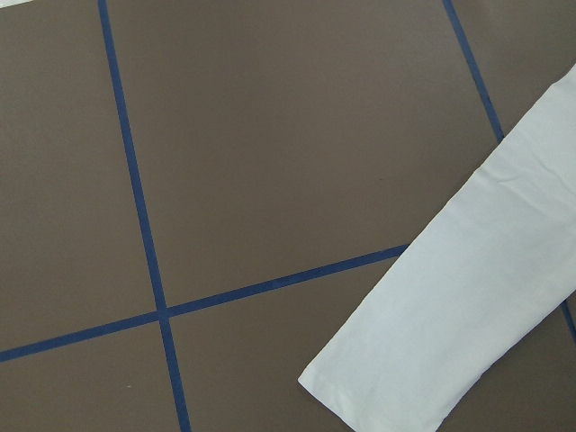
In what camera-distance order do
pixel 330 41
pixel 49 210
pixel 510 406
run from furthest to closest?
1. pixel 330 41
2. pixel 49 210
3. pixel 510 406

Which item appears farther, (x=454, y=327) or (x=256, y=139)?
(x=256, y=139)

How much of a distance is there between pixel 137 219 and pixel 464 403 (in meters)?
0.381

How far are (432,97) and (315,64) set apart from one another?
0.454 feet

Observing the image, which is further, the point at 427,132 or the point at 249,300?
the point at 427,132

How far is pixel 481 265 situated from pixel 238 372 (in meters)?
0.271

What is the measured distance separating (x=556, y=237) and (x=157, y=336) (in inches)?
16.82

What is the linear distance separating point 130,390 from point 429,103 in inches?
17.28

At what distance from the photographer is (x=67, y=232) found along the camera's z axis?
44.2cm

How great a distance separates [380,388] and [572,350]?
0.199 metres

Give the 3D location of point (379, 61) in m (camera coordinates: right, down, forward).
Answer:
(0.105, -0.181, 0.483)

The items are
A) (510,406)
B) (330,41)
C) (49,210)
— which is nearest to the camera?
(510,406)

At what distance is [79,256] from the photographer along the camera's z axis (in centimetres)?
43.7

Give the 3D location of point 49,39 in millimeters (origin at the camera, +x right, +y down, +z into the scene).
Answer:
(-280, -210, 487)

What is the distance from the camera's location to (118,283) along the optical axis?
0.432 metres

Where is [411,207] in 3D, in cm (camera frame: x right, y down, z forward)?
(13.2, -1.2, 44.9)

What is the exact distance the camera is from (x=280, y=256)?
438mm

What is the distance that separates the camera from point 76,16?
0.494 meters

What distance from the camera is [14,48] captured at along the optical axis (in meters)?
0.485

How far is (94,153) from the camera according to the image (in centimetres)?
46.0

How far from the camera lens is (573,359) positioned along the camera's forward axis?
41.7cm

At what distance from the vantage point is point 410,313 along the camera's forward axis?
1.395ft

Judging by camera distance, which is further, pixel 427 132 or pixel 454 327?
pixel 427 132
